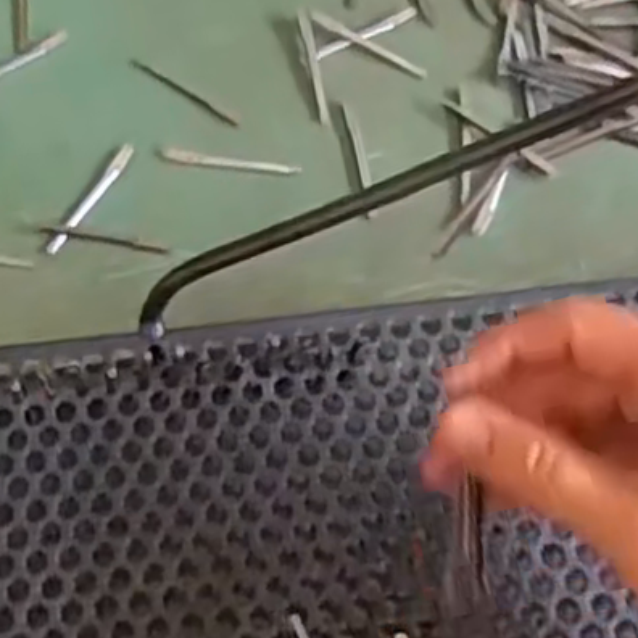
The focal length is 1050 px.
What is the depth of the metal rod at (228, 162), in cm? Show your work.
Edges: (157, 152), (298, 173)
Actual size ≈ 6.9 cm
Size in pixels = sqrt((298 - 157)^2 + (173 - 152)^2) = 143 px
Distance from the camera = focal length * actual size / size in pixels = 1050 * 6.9 / 143 = 50.7 cm
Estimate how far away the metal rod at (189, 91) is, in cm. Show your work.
Edges: (131, 58), (240, 125)
Actual size ≈ 6.5 cm
Size in pixels = sqrt((240 - 131)^2 + (125 - 58)^2) = 128 px
Distance from the camera = focal length * actual size / size in pixels = 1050 * 6.5 / 128 = 53.3 cm
